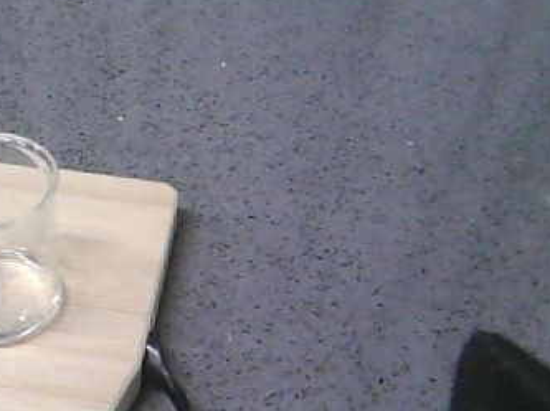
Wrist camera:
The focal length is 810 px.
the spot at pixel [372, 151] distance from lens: 42.1 cm
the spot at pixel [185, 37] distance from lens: 48.9 cm
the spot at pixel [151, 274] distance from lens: 31.2 cm
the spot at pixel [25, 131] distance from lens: 40.2 cm
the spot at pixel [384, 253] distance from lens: 36.5 cm
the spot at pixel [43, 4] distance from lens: 50.0 cm
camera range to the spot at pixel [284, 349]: 31.7 cm
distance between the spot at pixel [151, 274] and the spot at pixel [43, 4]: 26.3 cm
